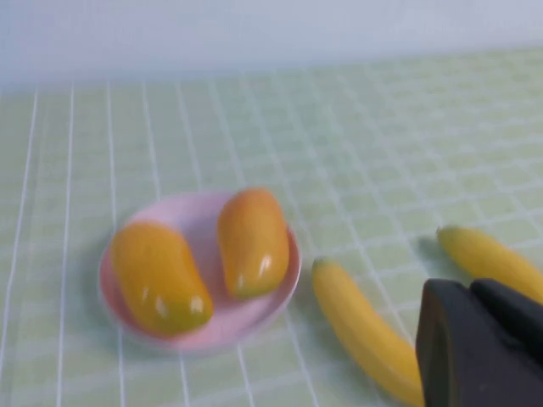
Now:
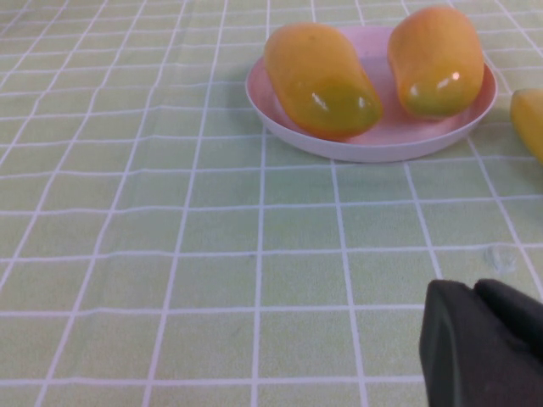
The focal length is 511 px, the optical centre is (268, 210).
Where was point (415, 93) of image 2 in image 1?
[238, 285]
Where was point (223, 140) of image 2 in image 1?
[83, 341]
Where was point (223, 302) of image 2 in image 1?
out of view
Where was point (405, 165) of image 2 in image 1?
[239, 349]
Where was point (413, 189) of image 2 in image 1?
[245, 374]
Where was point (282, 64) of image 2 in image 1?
[126, 276]
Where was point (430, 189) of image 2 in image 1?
[258, 371]
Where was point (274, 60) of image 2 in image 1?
[119, 269]
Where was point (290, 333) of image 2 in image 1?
out of view
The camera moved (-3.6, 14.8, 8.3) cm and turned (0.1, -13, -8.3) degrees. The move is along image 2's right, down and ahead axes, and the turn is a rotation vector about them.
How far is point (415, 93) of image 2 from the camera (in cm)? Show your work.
Match in image 1: (238, 285)
Lens distortion: small
Without the rotation = (238, 285) rotated by (-0.1, 13, 8.3) degrees = (344, 290)
Parallax in y = 290 − 93 = 197 px
Pixels from centre = 290 − 210 = 80 px
Depth = (focal length × move down − pixels from centre × move ahead) ÷ parallax = (511 × 14.8 − 80 × 8.3) ÷ 197 = (7562.8 − 664) ÷ 197 = 6898.8 ÷ 197 = 35.0 cm
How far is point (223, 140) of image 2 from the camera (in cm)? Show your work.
Match in image 1: (83, 341)
Lens distortion: small
Without the rotation = (83, 341) rotated by (-0.1, 13, 8.3) degrees = (190, 316)
Parallax in y = 316 − 140 = 176 px
Pixels from centre = 316 − 210 = 106 px
Depth = (focal length × move down − pixels from centre × move ahead) ÷ parallax = (511 × 14.8 − 106 × 8.3) ÷ 176 = (7562.8 − 879.8) ÷ 176 = 6683 ÷ 176 = 38.0 cm
